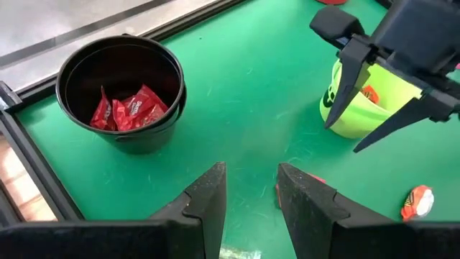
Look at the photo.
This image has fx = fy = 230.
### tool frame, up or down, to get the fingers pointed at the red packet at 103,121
down

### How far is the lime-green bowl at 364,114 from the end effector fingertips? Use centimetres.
31.0 centimetres

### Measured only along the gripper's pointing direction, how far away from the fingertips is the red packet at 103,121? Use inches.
7.9 inches

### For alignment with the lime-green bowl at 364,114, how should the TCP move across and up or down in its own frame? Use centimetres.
right by 18.9 centimetres; down by 4.0 centimetres

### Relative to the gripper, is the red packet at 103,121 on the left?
yes

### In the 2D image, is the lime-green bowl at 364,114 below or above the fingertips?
above

